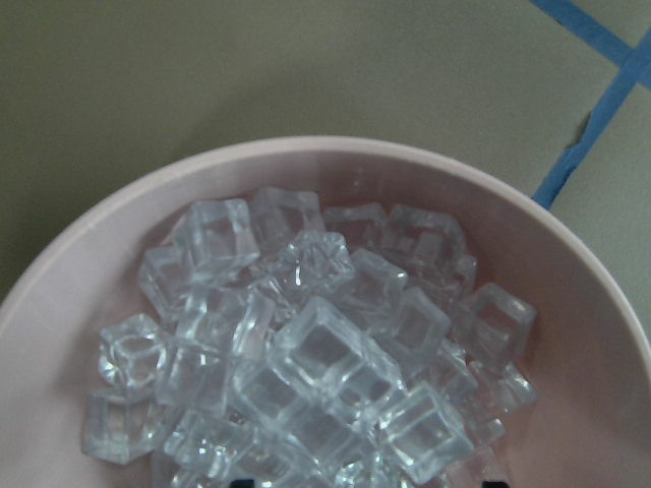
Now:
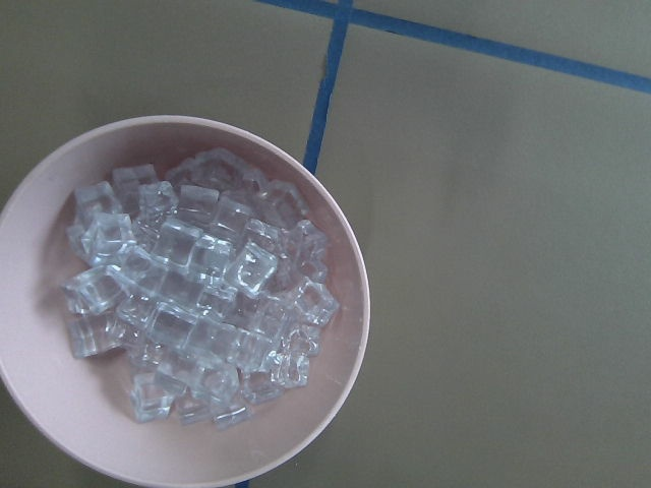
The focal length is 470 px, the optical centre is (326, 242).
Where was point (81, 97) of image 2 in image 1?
[221, 38]
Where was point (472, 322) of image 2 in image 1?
out of view
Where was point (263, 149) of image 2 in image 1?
[582, 275]
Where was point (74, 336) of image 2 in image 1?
[94, 417]
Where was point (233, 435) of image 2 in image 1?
out of view
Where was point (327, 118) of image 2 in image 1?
[555, 202]
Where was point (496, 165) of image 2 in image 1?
out of view
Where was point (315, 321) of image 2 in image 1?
out of view
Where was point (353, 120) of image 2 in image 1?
[589, 218]
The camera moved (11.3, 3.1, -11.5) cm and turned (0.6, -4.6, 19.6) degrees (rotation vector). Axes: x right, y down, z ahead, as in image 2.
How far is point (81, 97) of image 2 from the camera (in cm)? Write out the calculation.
Same point in image 1: (221, 38)
Lens distortion: small
With the camera's turn undone = (221, 38) rotated by (-0.6, 4.6, -19.6) degrees = (200, 87)
Disparity in x = 200 - 81 = 119 px
Pixels from centre = 200 - 326 = -126 px
Depth = (focal length * move right - pixels from centre * move ahead) / disparity = (470 * 11.3 - (-126) * (-11.5)) / 119 = (5311 - 1449) / 119 = 3862 / 119 = 32.5 cm
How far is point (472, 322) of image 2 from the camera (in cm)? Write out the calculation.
Same point in image 1: out of view, so can't triangulate
Depth by eye: about 34.8 cm
